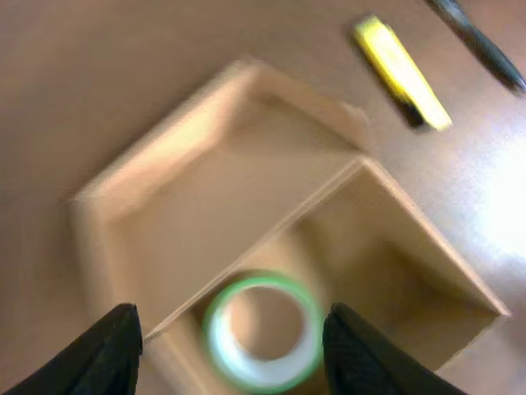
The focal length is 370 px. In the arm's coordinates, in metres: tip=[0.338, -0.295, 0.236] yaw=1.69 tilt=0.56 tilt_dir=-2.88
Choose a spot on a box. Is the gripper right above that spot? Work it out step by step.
Box: pixel (249, 189)
Spot straight below the gripper: (261, 255)
Gap right in the image ≈ -0.008 m
Gap up in the image ≈ 0.053 m
Image right, in the arm's axes = (cos(yaw), sin(yaw)) = (cos(1.69), sin(1.69)) = (-0.119, 0.993)
Image up, in the arm's axes = (-sin(yaw), cos(yaw)) = (-0.993, -0.119)
Move = gap right × image right + gap up × image up = -0.008 × (-0.119, 0.993) + 0.053 × (-0.993, -0.119) = (-0.052, -0.014) m
New position = tip + move = (0.338, -0.295) + (-0.052, -0.014) = (0.286, -0.309) m
Distance to move = √((-0.052)² + (-0.014)²) = 0.054 m
Lined up (within 0.02 m)? 0.054 ≥ 0.02, so no
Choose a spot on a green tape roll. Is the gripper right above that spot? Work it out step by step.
Green tape roll: pixel (261, 376)
Spot straight below the gripper: (261, 255)
Gap right in the image ≈ 0.001 m
Gap up in the image ≈ -0.102 m
Image right, in the arm's axes = (cos(yaw), sin(yaw)) = (cos(1.69), sin(1.69)) = (-0.119, 0.993)
Image up, in the arm's axes = (-sin(yaw), cos(yaw)) = (-0.993, -0.119)
Move = gap right × image right + gap up × image up = 0.001 × (-0.119, 0.993) + (-0.102) × (-0.993, -0.119) = (0.101, 0.013) m
New position = tip + move = (0.338, -0.295) + (0.101, 0.013) = (0.439, -0.282) m
Distance to move = √(0.101² + 0.013²) = 0.102 m
Lined up (within 0.02 m)? 0.102 ≥ 0.02, so no
